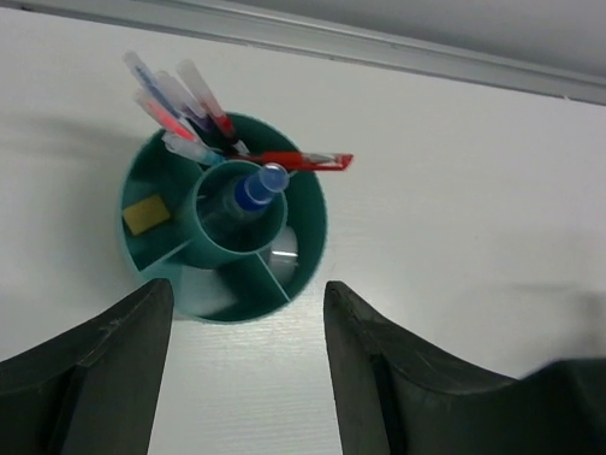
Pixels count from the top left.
1. An arrow in the image starts at the blue-capped bottle at (261, 184) and ends at the beige eraser at (146, 213). Ignoring vertical movement, which way does it point, right or left?
(A) right (B) left
B
2. If someone behind the camera can't find the beige eraser at (146, 213), should I say check to the right or left of the metal rail at (272, 29)?
(A) right (B) left
B
